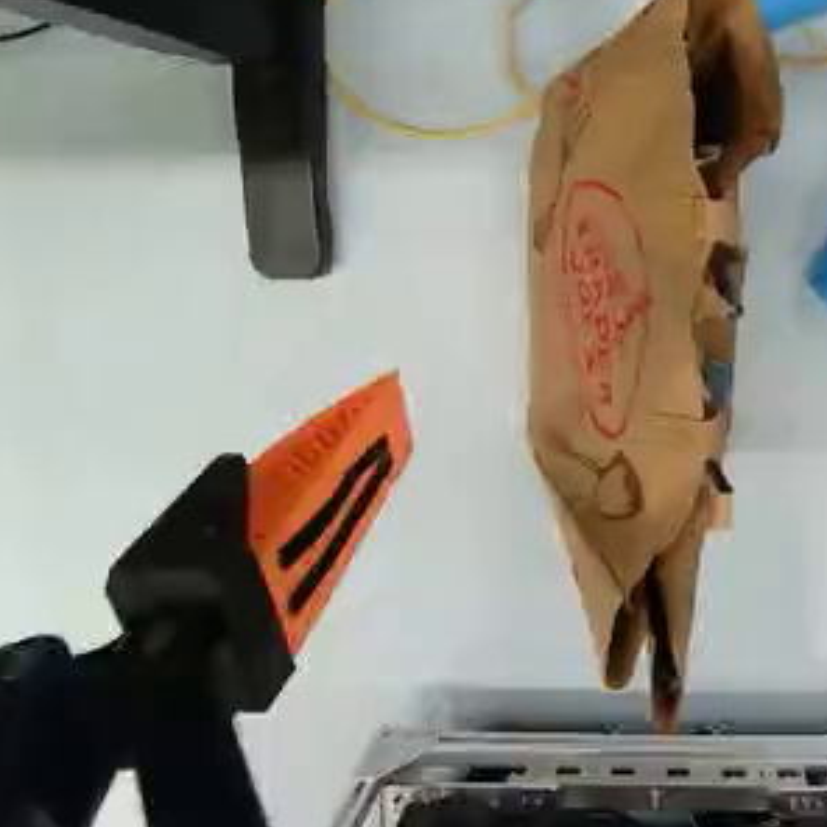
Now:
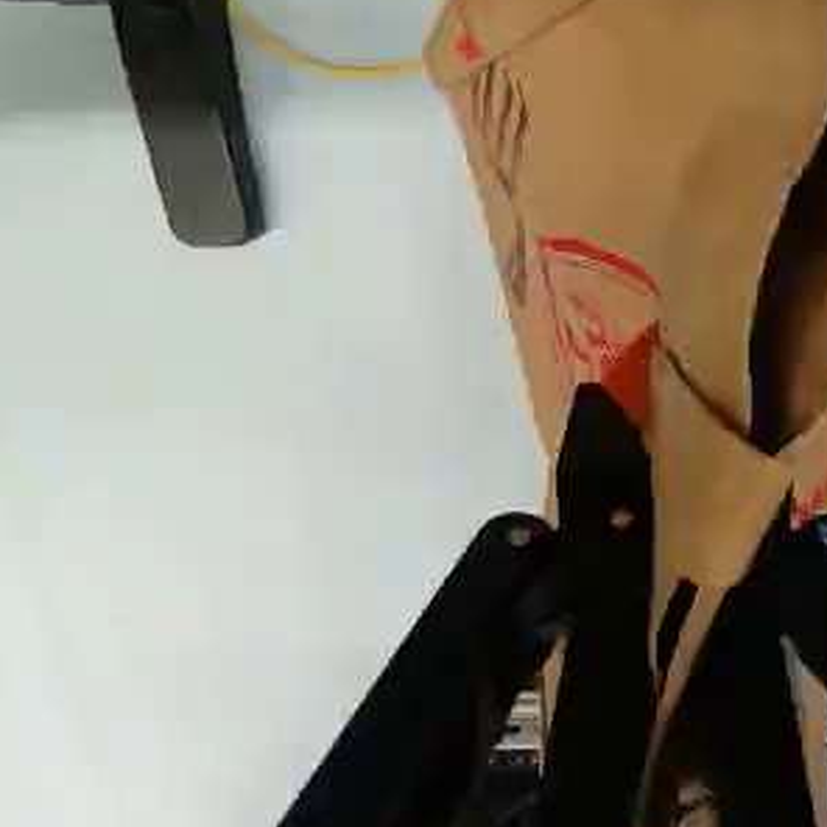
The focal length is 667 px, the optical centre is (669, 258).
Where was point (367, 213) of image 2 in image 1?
[424, 257]
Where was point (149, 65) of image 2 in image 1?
[255, 117]
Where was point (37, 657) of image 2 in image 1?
hidden
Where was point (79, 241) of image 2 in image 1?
[162, 270]
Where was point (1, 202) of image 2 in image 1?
[96, 232]
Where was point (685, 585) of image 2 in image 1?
moved
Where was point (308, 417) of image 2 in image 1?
hidden
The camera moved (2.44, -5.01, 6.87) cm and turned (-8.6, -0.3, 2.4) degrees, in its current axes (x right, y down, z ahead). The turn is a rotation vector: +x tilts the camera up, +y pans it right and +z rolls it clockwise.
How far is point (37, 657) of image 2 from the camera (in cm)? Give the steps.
In image 1: hidden, so can't triangulate
Depth: about 69.1 cm
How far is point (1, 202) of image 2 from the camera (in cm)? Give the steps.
In image 1: (96, 232)
Lens distortion: too large to triangulate
Depth: about 57.8 cm
